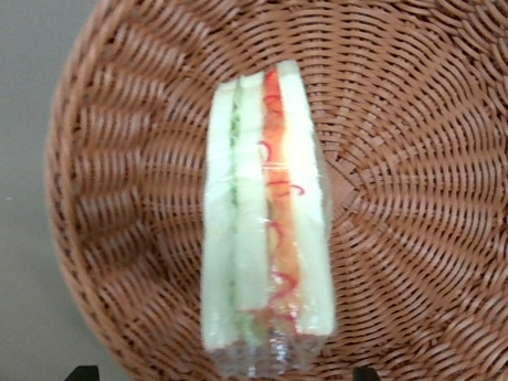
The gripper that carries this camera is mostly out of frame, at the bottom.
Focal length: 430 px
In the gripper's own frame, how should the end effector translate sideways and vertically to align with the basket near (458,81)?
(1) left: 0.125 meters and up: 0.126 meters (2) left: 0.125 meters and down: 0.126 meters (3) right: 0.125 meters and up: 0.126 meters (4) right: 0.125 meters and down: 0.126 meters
(3) right: 0.125 meters and up: 0.126 meters
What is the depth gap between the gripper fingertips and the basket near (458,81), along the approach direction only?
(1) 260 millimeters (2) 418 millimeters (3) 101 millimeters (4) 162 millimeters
(3) 101 millimeters
